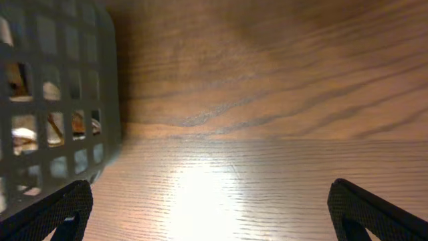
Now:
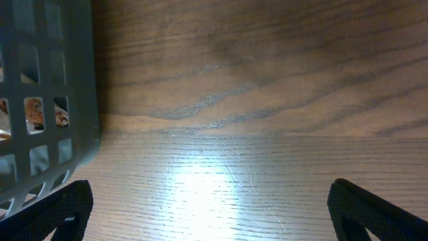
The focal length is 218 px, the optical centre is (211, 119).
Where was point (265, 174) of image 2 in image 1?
[265, 172]
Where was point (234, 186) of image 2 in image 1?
[238, 183]
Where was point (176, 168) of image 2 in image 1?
[189, 168]
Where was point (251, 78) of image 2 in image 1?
[251, 92]
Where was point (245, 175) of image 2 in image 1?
[248, 173]
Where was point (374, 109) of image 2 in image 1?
[352, 116]
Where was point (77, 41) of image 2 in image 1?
[106, 62]
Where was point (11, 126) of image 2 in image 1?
[61, 135]
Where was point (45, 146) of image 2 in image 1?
[84, 151]
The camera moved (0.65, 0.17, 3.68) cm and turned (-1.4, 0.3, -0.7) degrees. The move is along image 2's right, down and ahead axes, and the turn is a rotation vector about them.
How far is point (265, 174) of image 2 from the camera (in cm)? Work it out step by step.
Same point in image 1: (265, 172)
Lens distortion: small
Without the rotation = (265, 172) rotated by (1.4, -0.3, 0.7) degrees = (263, 167)
Disparity in y = 167 - 174 = -7 px, too small to triangulate
Depth by eye ≈ 18.6 cm
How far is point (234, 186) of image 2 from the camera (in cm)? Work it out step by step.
Same point in image 1: (238, 183)
Lens distortion: small
Without the rotation = (238, 183) rotated by (1.4, -0.3, 0.7) degrees = (236, 178)
Disparity in y = 178 - 186 = -8 px, too small to triangulate
Depth by eye ≈ 19.6 cm
